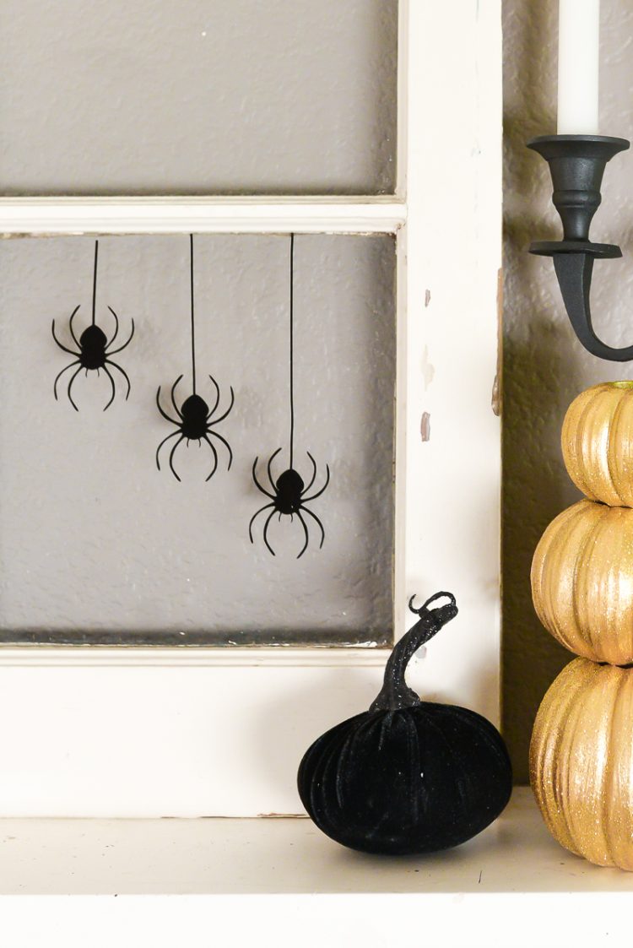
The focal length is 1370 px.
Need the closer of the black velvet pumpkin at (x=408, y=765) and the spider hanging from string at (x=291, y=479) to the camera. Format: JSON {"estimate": "black velvet pumpkin"}
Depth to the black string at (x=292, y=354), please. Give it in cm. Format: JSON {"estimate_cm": 91.2}
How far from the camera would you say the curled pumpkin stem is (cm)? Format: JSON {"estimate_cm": 82.8}
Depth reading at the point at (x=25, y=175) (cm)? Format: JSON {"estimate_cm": 91.4}
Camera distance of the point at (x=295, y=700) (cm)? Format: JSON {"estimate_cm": 90.0}
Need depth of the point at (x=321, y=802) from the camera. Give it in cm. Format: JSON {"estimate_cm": 80.3}
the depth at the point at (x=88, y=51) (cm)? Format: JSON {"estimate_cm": 91.1}
